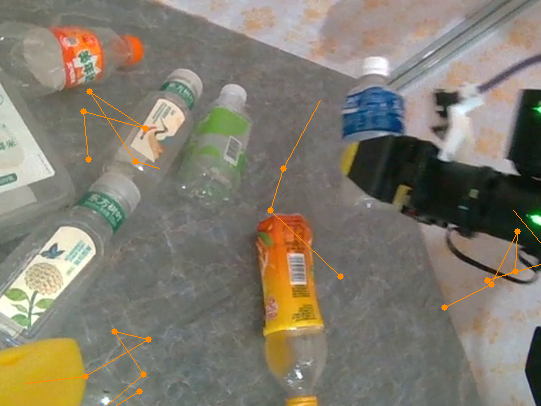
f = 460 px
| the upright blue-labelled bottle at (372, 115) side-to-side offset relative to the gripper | 6.9 centimetres right |
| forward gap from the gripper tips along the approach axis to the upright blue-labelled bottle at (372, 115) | 37.2 centimetres |
